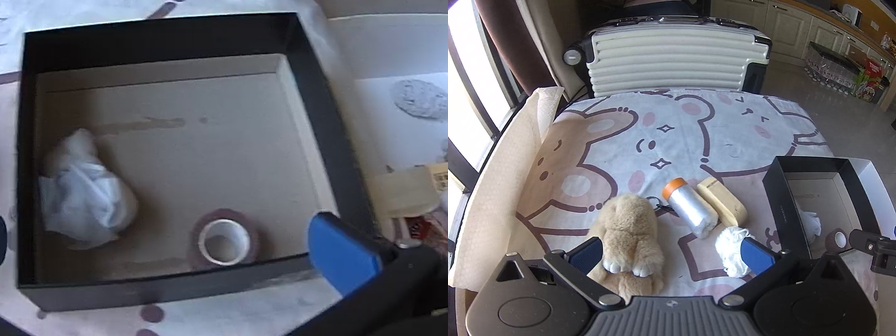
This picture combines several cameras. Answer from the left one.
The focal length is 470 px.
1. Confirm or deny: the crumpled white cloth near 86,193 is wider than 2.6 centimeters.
Yes.
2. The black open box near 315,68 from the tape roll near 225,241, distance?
13.1 centimeters.
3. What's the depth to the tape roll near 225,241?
28.7 centimeters.
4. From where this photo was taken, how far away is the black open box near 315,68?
31.0 centimeters.
